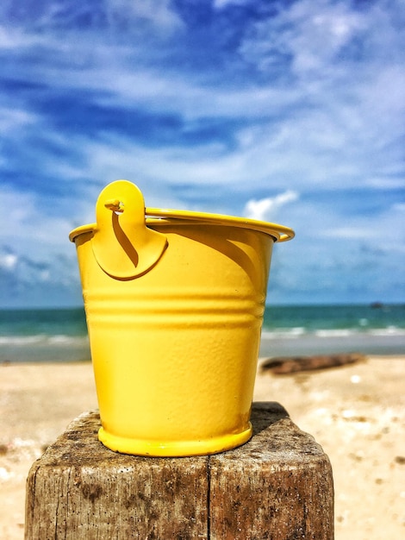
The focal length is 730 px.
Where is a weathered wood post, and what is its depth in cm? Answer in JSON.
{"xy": [183, 490], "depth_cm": 26.8}
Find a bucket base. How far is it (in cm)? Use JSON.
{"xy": [172, 444], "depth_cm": 27.8}
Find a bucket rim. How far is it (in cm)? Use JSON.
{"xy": [202, 220], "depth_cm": 26.8}
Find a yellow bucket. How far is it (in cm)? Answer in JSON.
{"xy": [172, 323], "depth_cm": 27.4}
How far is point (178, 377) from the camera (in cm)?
27.5
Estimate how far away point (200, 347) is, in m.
0.277
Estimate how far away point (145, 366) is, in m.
0.275
